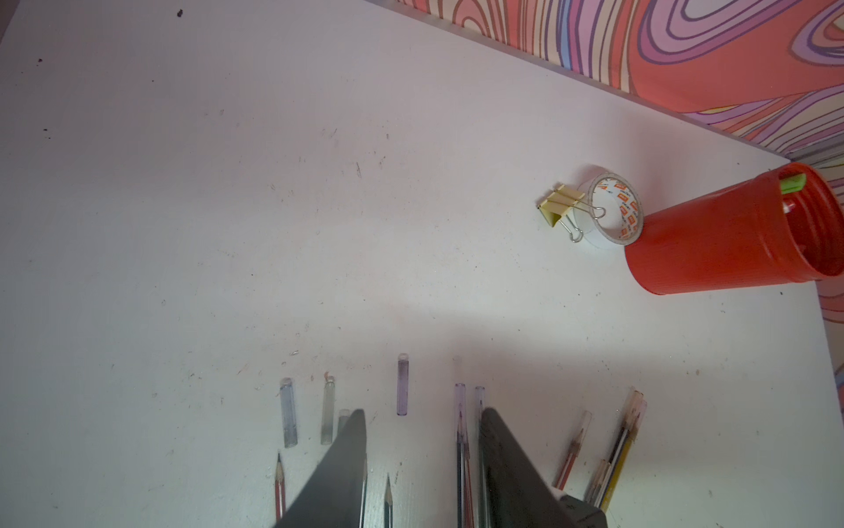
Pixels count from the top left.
the red cup distance (gripper tips): 38.1 centimetres
axial distance tip to the tape roll: 35.0 centimetres
the tape roll horizontal side vs hand: right
